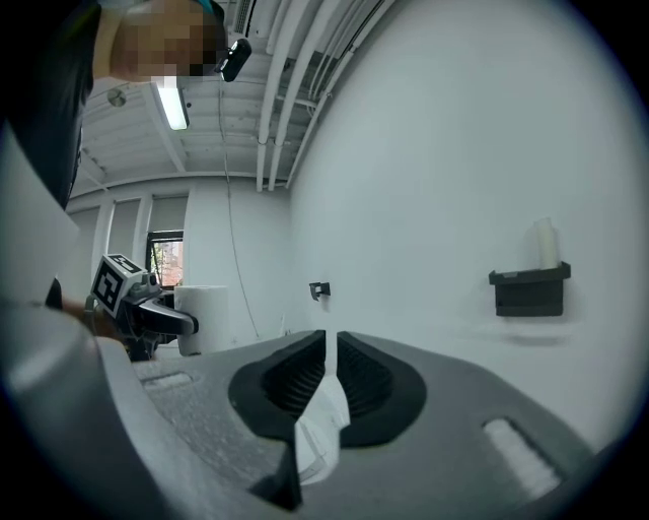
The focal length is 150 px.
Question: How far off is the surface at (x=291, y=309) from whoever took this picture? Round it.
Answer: 2.01 metres.

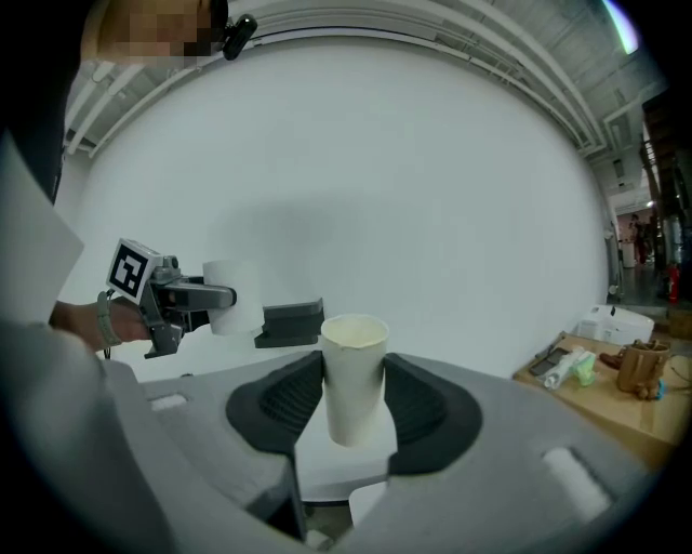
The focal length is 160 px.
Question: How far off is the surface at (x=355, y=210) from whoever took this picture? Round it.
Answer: 0.41 metres.

